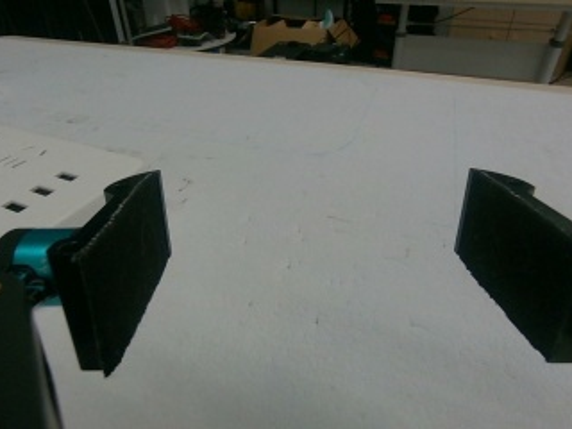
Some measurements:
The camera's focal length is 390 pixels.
Q1. Given 25 cm, is pixel column 72, row 188 nearer the camera than that? Write 1 for yes and 0 for no.
A1. 1

Q2. How far back from the lens is pixel column 299, row 211, in centimetres? Just the number.
A2. 21.7

Q3. Let me know the depth of pixel column 213, row 204. In centimetres, please. Just the number.
A3. 22.3

Q4. Is the separation between pixel column 517, row 145 and the camera under 10 cm? Write 1 for yes and 0 for no.
A4. 0

Q5. Camera-to-pixel column 476, row 331 range, in centimetres? Just the number.
A5. 15.3

Q6. Depth estimate for pixel column 433, row 129, please. In centimetres, please. Just the number.
A6. 30.1

